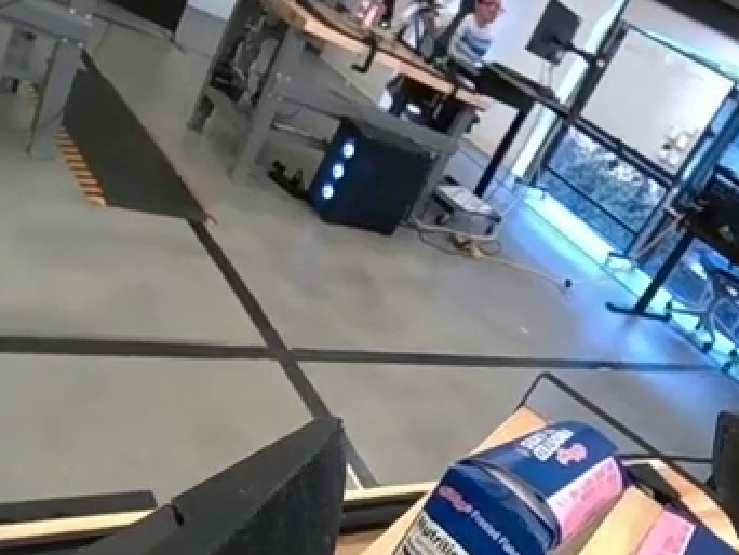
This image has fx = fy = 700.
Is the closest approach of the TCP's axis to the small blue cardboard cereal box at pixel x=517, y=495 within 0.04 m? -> no
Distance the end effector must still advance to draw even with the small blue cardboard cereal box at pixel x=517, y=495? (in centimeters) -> 8.2 cm along the approach axis.
